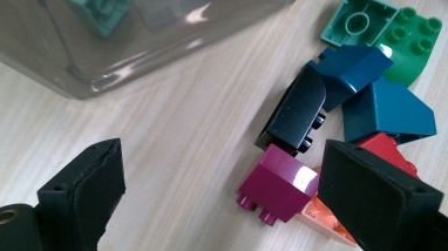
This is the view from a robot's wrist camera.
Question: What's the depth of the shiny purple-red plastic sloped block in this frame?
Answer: 0.132 metres.

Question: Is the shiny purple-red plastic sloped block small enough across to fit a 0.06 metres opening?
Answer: Yes.

